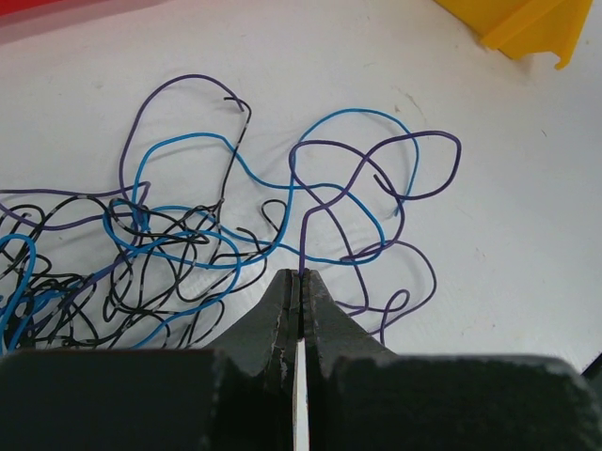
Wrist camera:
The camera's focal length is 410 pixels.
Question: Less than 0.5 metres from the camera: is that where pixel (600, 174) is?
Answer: Yes

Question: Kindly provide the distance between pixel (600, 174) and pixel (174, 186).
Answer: About 0.354 metres

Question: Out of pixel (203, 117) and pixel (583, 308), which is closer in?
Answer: Pixel (203, 117)

